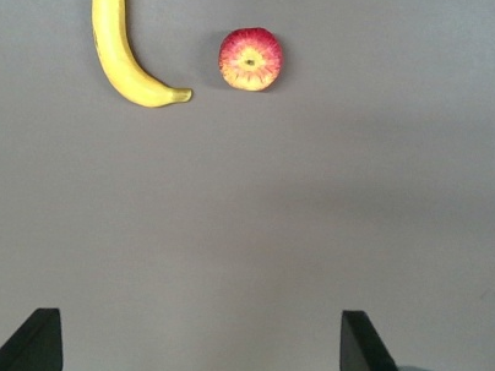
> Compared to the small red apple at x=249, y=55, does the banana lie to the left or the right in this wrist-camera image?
left
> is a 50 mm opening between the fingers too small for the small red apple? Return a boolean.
true
